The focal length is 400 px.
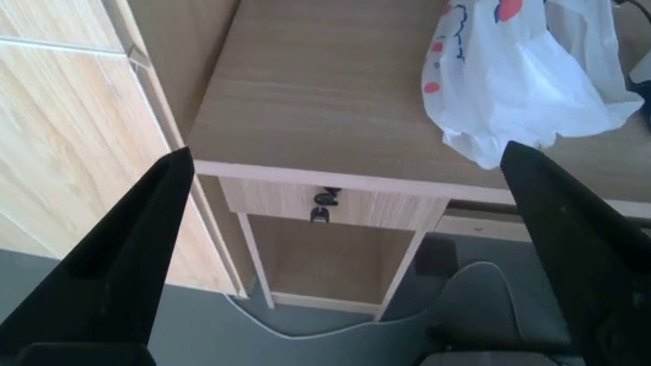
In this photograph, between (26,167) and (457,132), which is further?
(26,167)

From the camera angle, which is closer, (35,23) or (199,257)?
(35,23)

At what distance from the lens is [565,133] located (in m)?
0.404

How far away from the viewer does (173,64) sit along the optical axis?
0.472 m

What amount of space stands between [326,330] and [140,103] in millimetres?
805

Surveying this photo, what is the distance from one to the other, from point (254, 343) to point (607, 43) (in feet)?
3.139

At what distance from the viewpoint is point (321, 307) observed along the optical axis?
1.075m

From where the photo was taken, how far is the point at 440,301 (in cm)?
111.3

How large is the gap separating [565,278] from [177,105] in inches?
18.91

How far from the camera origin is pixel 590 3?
50.4 cm

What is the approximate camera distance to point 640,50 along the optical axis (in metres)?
0.604

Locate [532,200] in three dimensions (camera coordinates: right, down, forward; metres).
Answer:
(0.059, 0.005, 0.118)

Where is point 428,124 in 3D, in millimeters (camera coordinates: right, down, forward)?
(126, -72, 506)

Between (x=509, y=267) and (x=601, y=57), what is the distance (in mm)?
803

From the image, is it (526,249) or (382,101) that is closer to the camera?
(382,101)

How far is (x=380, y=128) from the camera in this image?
49.9 cm

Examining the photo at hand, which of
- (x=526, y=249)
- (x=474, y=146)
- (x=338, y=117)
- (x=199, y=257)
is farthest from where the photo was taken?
(x=526, y=249)

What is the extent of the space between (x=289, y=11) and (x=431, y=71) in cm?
27.8

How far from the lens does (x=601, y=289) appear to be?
3.54 inches

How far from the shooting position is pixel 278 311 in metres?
1.092

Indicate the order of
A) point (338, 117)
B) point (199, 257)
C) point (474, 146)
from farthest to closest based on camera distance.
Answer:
point (199, 257), point (338, 117), point (474, 146)

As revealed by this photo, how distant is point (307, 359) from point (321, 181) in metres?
0.715

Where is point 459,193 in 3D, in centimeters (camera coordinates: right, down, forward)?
(15.2, 1.2, 46.8)
